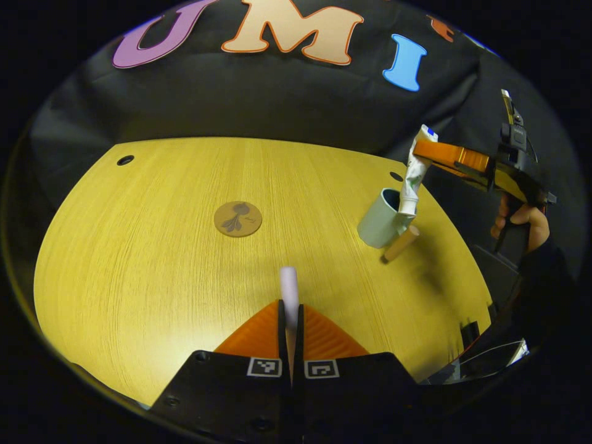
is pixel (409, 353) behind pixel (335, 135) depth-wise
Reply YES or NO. NO
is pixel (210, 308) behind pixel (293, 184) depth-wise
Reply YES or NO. NO
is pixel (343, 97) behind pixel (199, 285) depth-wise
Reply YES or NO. YES
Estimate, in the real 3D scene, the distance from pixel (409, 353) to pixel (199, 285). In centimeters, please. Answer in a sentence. The Euclidean distance from pixel (409, 353) to pixel (199, 285) measures 35.5 centimetres.
